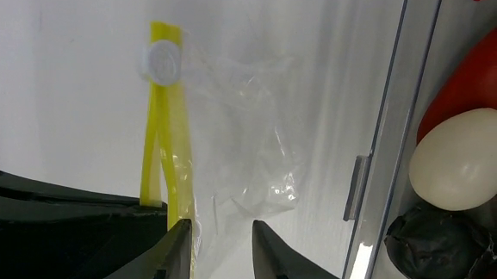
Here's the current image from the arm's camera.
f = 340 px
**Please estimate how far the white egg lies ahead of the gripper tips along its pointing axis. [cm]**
The white egg is 4.4 centimeters ahead.

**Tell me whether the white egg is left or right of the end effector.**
Right, as far as I can tell.

